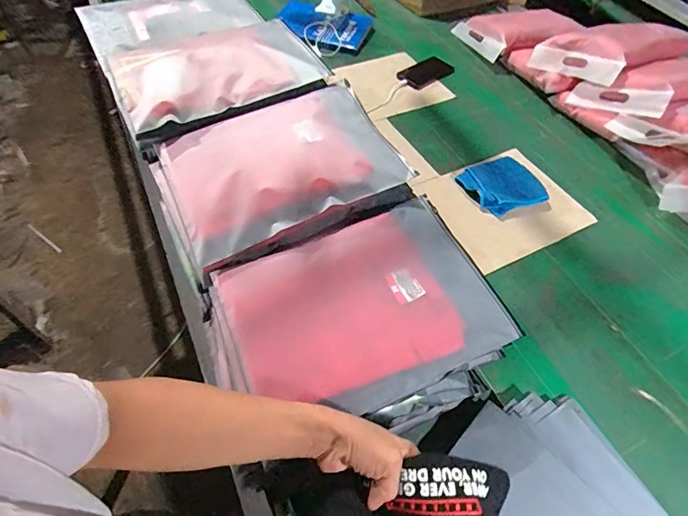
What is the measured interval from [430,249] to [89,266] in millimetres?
1624

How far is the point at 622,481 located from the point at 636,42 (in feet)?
3.17

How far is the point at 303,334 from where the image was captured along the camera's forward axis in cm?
53.0

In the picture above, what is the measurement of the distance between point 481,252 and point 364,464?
50.9 cm

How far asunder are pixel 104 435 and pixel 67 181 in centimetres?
205.4

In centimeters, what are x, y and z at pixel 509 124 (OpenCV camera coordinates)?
(43.2, -34.7, 110.3)

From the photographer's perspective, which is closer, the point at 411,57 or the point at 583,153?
the point at 583,153

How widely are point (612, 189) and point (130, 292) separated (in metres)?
1.66

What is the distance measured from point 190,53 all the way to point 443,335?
639 millimetres

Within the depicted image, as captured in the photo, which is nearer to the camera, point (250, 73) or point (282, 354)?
point (282, 354)

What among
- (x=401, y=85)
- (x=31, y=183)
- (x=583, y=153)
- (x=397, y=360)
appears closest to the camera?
(x=397, y=360)

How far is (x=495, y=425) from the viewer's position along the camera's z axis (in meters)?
0.59

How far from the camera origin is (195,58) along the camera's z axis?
2.440ft

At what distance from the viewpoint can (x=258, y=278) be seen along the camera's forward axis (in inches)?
22.47

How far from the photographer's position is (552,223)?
0.86 metres

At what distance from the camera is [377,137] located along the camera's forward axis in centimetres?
66.1

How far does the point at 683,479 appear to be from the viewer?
1.957ft

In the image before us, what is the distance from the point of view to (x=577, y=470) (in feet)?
1.87

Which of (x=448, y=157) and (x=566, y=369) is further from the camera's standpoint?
(x=448, y=157)

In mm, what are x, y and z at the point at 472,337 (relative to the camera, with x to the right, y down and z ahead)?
(162, 101, 536)

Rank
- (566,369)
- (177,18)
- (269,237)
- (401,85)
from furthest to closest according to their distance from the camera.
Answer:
(401,85) > (177,18) > (566,369) > (269,237)

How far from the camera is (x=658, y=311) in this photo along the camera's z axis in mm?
757

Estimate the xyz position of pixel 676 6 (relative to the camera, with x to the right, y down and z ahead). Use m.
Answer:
(1.178, -0.892, 1.499)
